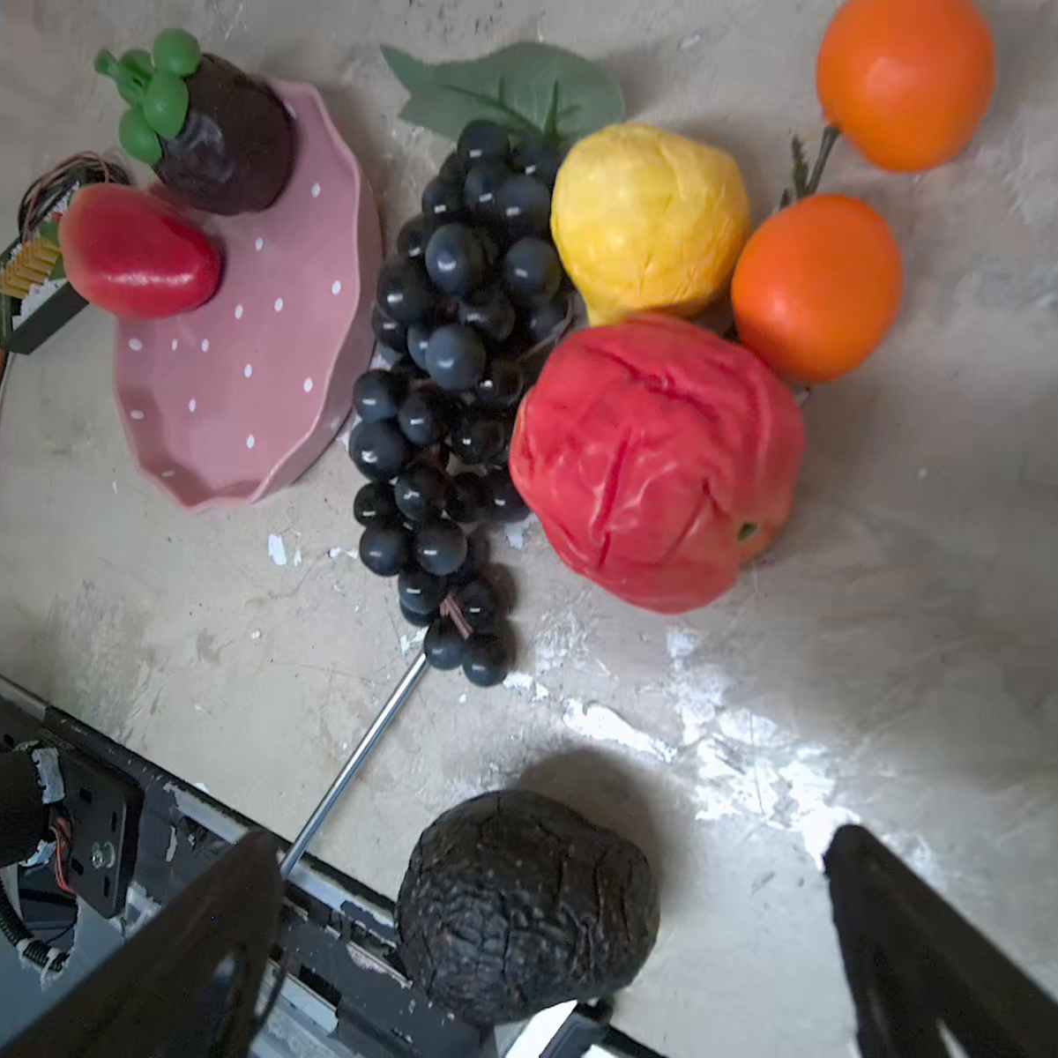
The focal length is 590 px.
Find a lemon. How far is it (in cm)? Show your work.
Position in the image: (651, 204)
Endpoints: (553, 231), (748, 209)
Apparent size = sqrt((748 - 553)**2 + (231 - 209)**2) = 196 px
True size ~ 5.3 cm
Depth = focal length * true size / apparent size = 590 * 5.3 / 196 = 16.0 cm
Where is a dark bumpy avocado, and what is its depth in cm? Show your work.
Position in the image: (528, 905)
Endpoints: (399, 935), (648, 864)
Apparent size = sqrt((648 - 399)**2 + (935 - 864)**2) = 259 px
True size ~ 7.6 cm
Depth = focal length * true size / apparent size = 590 * 7.6 / 259 = 17.3 cm
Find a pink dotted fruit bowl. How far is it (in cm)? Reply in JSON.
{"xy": [234, 380], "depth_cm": 30.1}
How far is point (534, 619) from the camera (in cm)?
22.1
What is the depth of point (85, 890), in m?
0.351
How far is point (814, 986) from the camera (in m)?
0.171
